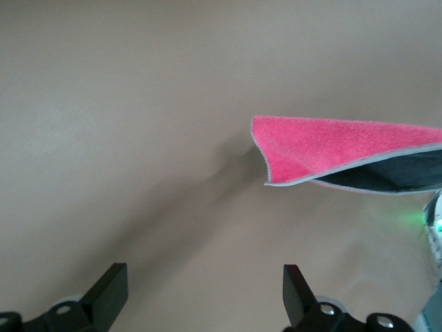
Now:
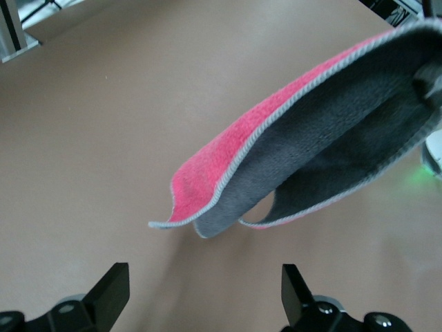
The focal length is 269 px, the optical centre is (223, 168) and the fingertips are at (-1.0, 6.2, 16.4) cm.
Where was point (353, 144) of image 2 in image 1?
[398, 169]
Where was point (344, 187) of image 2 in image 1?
[373, 189]
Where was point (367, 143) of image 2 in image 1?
[406, 173]
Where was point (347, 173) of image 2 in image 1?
[381, 183]
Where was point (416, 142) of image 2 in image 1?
[432, 189]
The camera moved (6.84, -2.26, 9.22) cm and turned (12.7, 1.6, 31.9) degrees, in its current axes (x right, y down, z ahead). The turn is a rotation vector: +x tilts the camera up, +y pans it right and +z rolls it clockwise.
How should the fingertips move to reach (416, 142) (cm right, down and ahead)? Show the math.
Same point in image 1: (432, 189)
Lens distortion: too large to triangulate
Estimated depth ≈ 18.0 cm
Right of the camera ≈ 13.1 cm
Down from the camera ≈ -1.8 cm
From the fingertips = (right, down, depth) - fingertips = (13.1, -1.8, 18.0) - (-1.0, 6.2, 16.4) = (14.1, -8.0, 1.6) cm
Is that point where the fingertips would close? no
